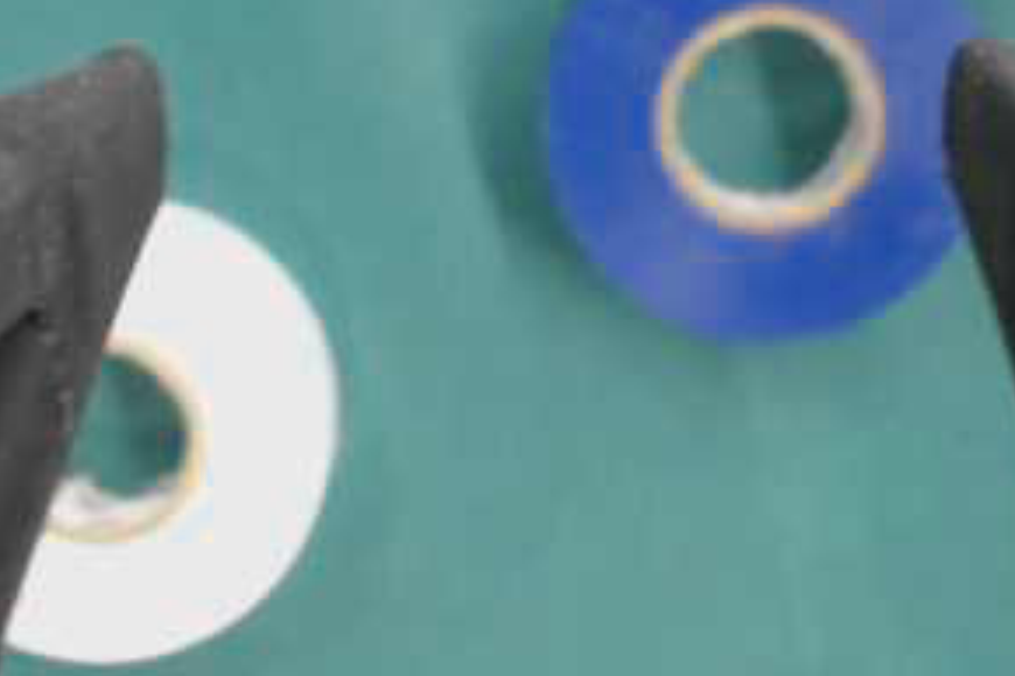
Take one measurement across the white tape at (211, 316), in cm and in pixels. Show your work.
Actual span ~ 7.2 cm
Edge pixels: (131, 659), (272, 260)
Apparent span = sqrt((272 - 131)**2 + (659 - 260)**2) = 423 px
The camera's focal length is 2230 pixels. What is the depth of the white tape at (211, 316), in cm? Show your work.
Depth = focal length * actual span / apparent span = 2230 * 7.2 / 423 = 38.0 cm
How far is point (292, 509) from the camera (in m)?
0.372
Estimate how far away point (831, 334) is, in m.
0.387
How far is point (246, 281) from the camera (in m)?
0.371
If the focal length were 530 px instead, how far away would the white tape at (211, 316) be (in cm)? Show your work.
Depth = focal length * actual span / apparent span = 530 * 7.2 / 423 = 9.0 cm
